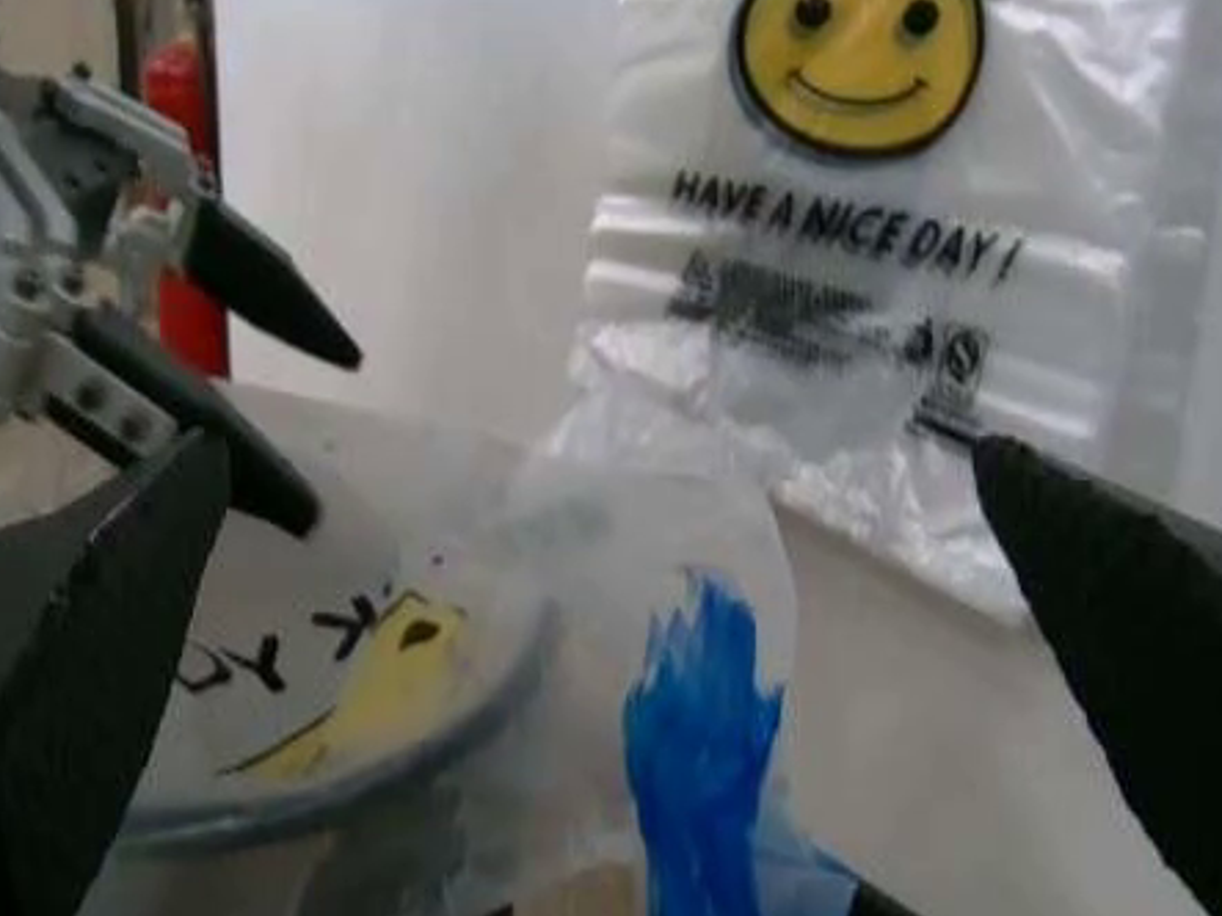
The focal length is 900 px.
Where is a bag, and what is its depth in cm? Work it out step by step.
Pixel: (939, 9)
Endpoints: (614, 119), (1214, 206)
Span in pixels = √((1214 − 614)² + (206 − 119)²) = 606 px
Actual span ≈ 30.9 cm
Depth = focal length × actual span ÷ span in pixels = 900 × 30.9 ÷ 606 = 45.9 cm
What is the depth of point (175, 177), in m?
0.277
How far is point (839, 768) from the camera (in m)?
0.546
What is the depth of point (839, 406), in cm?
48.7
